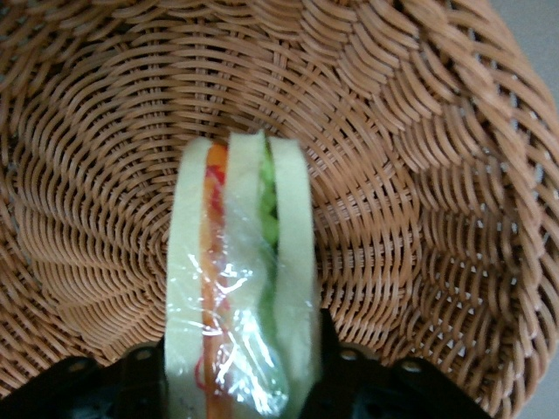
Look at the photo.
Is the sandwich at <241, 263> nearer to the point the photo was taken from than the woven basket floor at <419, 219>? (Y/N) Y
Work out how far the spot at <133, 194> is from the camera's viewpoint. 16.7 cm from the camera.
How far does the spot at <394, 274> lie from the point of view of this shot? Approximately 16.2 cm.
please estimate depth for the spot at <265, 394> Around 10.1 cm.
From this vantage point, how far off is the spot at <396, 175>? About 14.7 cm.
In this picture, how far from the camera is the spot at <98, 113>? Depth: 15.4 cm.
